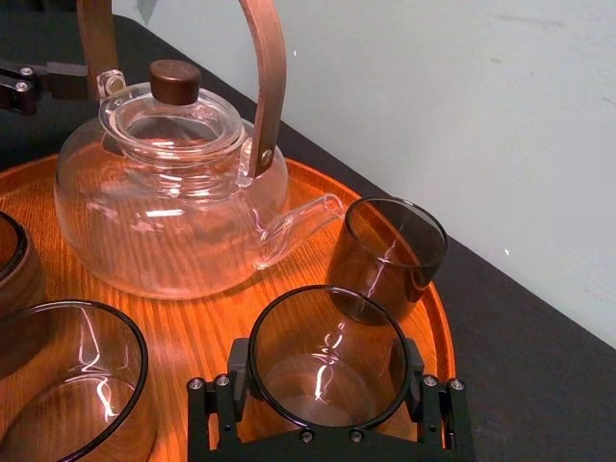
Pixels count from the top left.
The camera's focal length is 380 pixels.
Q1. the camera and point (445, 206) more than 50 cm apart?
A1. no

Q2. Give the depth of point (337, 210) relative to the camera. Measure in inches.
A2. 8.0 in.

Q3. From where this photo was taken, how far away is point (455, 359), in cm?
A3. Approximately 25.0 cm.

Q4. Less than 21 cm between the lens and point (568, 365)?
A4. no

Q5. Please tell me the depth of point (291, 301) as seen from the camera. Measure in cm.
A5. Somewhere near 18.0 cm.

